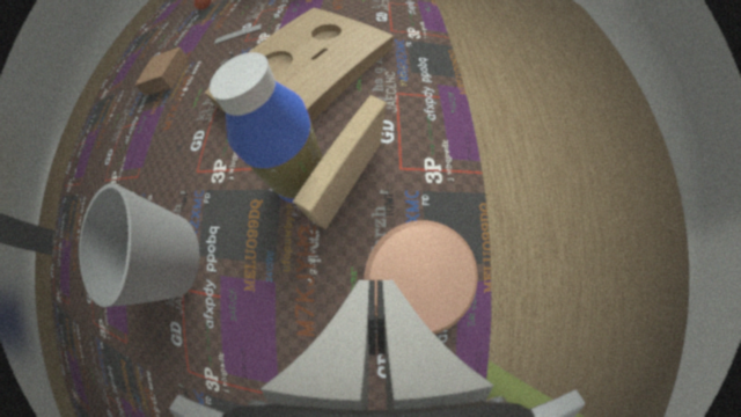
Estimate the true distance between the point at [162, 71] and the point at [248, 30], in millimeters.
142

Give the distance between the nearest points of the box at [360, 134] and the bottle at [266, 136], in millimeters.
8

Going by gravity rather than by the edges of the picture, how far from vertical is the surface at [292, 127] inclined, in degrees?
25

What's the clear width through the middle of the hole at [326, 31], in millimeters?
38

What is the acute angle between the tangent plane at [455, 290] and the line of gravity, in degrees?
90

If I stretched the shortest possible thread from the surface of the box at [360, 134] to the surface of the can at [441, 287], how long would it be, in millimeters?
43

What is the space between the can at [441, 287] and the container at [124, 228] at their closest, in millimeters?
157

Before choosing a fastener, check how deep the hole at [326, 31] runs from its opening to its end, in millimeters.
12

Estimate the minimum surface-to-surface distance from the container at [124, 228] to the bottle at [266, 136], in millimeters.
92

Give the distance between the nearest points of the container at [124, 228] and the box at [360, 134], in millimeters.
117

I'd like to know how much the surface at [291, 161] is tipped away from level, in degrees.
90

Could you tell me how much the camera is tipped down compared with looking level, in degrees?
76

